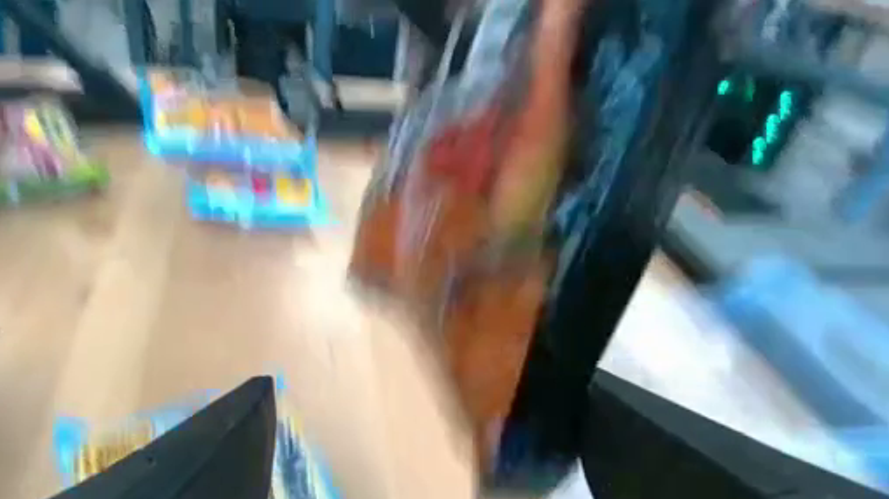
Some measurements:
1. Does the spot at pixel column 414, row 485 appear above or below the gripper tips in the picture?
below
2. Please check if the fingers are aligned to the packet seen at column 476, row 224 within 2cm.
no
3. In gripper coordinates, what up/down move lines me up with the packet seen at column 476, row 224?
up by 3.4cm
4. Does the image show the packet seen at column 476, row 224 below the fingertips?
no
